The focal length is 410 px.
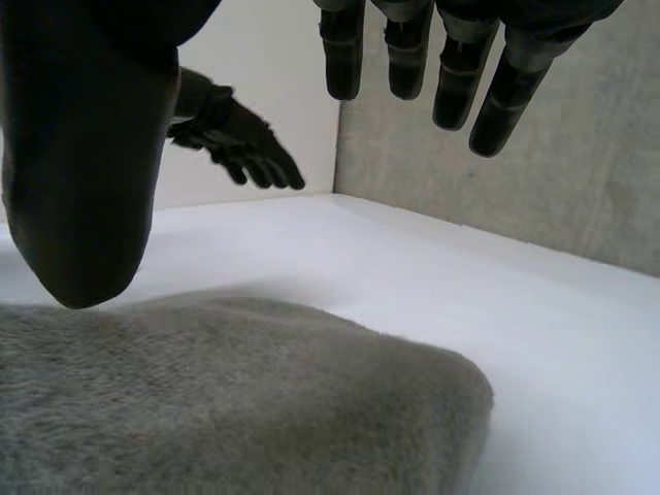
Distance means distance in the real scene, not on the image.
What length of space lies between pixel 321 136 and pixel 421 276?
563 mm

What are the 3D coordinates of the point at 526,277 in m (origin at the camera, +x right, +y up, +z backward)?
(0.262, -0.044, -0.530)

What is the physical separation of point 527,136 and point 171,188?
0.623 metres

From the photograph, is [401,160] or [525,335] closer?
[525,335]

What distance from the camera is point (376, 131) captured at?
3.023 feet

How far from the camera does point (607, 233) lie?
24.15 inches

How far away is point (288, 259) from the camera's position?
50.3 cm

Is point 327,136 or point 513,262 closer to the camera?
point 513,262

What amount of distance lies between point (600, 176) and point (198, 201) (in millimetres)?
678

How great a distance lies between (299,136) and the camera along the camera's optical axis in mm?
912

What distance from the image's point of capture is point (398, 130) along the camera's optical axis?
2.876 feet

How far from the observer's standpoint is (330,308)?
1.273 feet

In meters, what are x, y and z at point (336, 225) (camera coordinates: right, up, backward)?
(0.017, 0.031, -0.680)

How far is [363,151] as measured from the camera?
3.145 feet

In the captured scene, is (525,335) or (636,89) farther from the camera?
(636,89)

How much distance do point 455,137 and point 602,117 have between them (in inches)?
9.62

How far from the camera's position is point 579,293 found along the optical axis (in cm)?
49.6

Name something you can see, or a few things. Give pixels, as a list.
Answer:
- towel [228,401]
